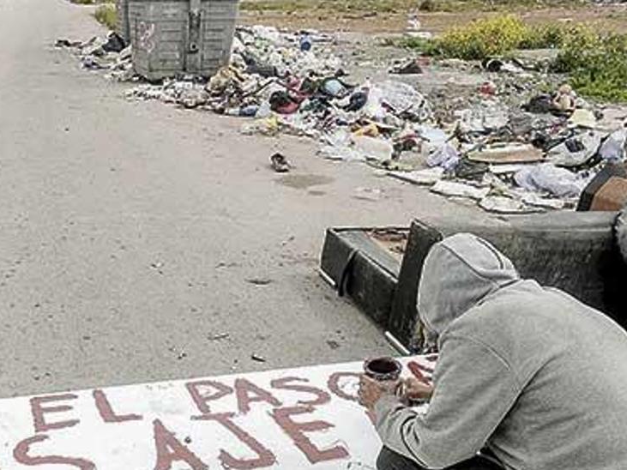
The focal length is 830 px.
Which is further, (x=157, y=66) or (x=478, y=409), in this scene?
(x=157, y=66)

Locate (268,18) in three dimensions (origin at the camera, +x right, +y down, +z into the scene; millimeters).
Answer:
(-1758, -8492, 32469)

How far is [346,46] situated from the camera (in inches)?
854

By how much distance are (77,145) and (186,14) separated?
200 inches

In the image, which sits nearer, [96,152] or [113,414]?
[113,414]

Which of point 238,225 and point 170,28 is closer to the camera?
point 238,225

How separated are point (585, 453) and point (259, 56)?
47.7 ft

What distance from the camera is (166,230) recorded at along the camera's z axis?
258 inches

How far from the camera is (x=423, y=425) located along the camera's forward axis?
2305mm

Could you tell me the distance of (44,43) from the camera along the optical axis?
22902mm

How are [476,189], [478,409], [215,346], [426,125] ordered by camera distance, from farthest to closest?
[426,125] → [476,189] → [215,346] → [478,409]

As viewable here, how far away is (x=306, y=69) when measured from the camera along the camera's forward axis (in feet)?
49.1

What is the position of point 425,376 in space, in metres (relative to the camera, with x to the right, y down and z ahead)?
(0.49, 0.62, 3.71)

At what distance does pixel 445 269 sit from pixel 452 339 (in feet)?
0.69

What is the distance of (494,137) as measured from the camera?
10063mm

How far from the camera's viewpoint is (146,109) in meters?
12.5

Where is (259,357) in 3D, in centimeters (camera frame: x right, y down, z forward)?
(-29, 66, 447)

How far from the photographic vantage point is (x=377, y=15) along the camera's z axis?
3637 centimetres

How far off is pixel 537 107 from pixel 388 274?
26.1 feet

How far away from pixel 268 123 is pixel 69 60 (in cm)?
968

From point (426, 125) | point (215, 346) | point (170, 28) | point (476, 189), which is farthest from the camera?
point (170, 28)

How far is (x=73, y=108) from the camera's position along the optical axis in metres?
12.4

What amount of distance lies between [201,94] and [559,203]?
6893 millimetres
